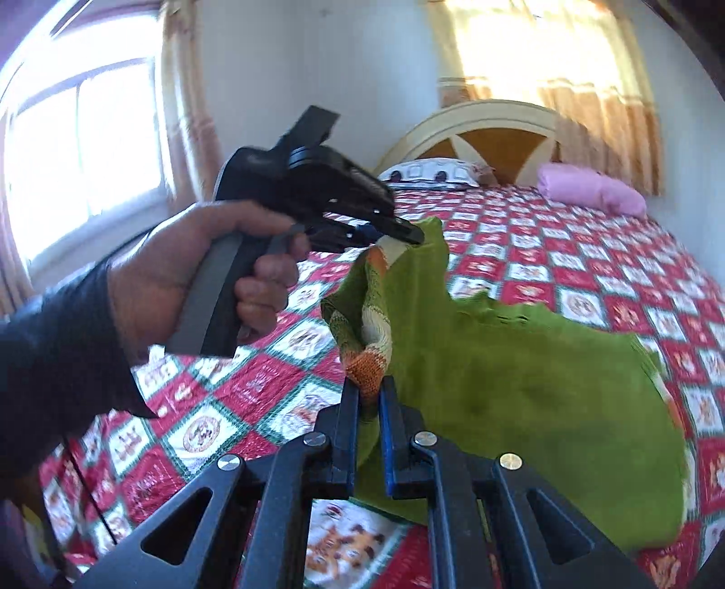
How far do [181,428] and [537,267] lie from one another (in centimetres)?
61.4

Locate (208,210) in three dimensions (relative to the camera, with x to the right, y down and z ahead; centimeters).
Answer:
(-9.0, -5.9, 13.5)

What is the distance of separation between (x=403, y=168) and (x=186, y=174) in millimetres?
1195

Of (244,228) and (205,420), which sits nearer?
(244,228)

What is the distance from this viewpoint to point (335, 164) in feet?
0.48

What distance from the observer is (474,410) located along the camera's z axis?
213 mm

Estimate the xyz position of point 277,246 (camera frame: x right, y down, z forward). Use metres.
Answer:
(-0.054, -0.041, 0.164)

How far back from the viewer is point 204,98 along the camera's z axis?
1.02 meters

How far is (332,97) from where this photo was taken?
5.423ft

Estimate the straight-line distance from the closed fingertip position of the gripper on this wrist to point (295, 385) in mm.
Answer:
193

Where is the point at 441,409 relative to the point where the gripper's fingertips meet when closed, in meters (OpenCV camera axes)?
(0.063, 0.045, 0.089)

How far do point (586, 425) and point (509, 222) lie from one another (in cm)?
71.1

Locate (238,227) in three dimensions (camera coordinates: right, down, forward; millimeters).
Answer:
(-75, -50, 147)

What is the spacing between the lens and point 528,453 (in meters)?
0.17

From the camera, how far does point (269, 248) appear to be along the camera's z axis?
0.16 m

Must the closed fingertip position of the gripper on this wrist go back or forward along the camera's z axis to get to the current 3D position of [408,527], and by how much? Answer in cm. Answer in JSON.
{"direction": "forward", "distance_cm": 2.2}

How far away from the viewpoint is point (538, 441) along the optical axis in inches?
6.74

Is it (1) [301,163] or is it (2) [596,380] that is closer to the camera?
(1) [301,163]

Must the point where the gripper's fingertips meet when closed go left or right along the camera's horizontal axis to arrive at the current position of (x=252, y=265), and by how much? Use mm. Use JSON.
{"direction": "left", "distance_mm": 68}

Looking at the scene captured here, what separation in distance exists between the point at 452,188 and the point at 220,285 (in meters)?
1.36

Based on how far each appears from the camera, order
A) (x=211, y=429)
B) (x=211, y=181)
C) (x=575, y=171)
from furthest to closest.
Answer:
(x=211, y=181)
(x=575, y=171)
(x=211, y=429)

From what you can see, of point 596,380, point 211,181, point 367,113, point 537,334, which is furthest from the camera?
point 367,113

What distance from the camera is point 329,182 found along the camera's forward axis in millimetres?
159

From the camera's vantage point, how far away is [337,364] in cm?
32.3

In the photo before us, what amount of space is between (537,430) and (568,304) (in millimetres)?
252

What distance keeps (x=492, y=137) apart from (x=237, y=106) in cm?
156.9

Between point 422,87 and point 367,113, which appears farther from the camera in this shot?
point 367,113
